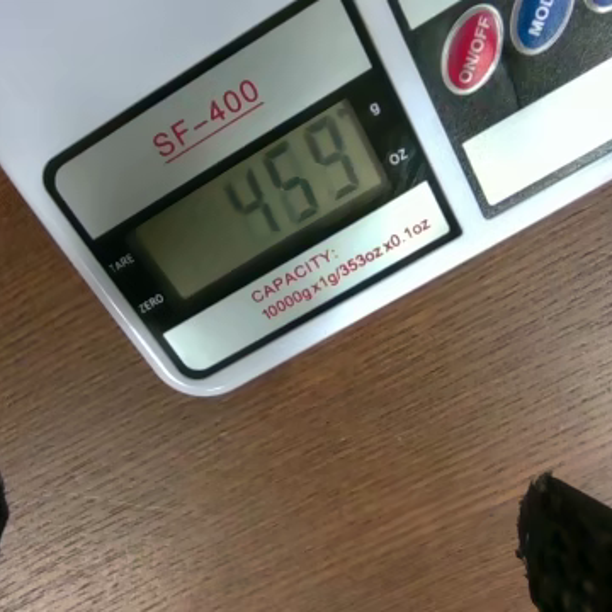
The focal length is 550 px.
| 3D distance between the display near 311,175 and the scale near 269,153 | 10 mm |
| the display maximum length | 49 mm |
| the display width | 17 mm |
